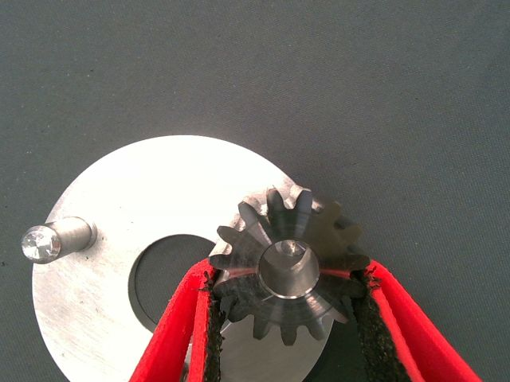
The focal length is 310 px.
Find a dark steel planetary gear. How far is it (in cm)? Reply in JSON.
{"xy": [312, 247], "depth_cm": 7.8}
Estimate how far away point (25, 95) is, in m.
0.135
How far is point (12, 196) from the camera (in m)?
0.136
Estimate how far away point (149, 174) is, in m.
0.130
